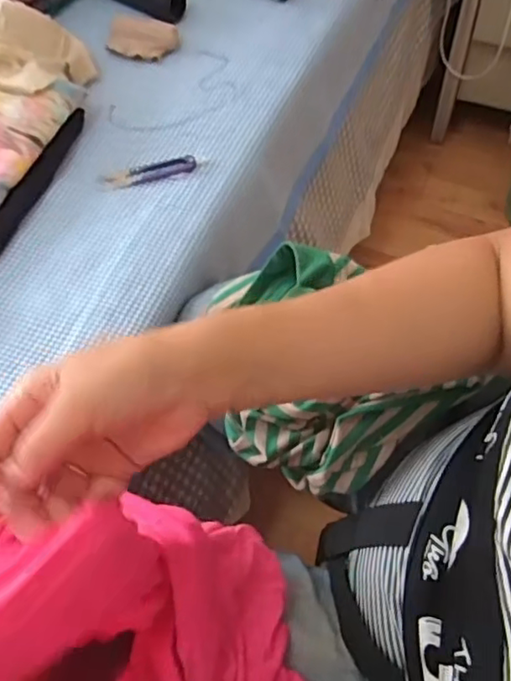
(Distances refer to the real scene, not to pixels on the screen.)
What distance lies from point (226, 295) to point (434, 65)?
36.41 inches

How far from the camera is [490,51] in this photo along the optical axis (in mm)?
1133

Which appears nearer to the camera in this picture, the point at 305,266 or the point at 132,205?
the point at 305,266

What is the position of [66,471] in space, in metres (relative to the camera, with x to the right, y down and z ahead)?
(-0.099, 0.071, 0.330)

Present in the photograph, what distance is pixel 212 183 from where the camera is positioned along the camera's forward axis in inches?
25.46

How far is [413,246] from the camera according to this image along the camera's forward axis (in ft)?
4.052

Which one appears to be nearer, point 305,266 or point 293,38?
point 305,266

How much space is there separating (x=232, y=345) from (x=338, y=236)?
2.041 feet

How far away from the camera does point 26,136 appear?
62.8 centimetres

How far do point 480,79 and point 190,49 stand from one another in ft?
2.322

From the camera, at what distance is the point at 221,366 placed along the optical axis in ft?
1.070

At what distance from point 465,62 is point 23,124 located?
2.938 feet

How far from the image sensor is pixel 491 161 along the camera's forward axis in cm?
126.7

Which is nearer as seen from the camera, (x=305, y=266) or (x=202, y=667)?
(x=202, y=667)

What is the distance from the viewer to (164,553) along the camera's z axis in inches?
14.24

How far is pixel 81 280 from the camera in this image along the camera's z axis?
1.929ft

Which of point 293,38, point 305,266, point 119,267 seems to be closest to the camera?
point 305,266

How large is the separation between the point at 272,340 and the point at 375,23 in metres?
0.765

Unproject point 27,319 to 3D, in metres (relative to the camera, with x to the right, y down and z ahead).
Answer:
(-0.203, -0.017, 0.569)

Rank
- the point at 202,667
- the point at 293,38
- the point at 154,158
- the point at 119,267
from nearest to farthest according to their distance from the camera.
the point at 202,667 < the point at 119,267 < the point at 154,158 < the point at 293,38

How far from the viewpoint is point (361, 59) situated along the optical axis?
892 millimetres

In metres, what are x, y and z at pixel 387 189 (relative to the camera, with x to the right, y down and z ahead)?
(0.282, -0.314, 1.259)

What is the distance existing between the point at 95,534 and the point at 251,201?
1.440 ft
